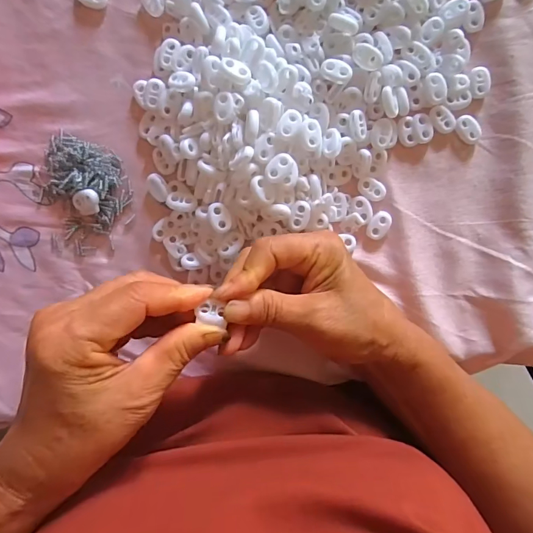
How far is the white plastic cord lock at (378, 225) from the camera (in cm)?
30.7
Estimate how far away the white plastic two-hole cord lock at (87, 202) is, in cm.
30.5
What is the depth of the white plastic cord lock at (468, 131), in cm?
30.0
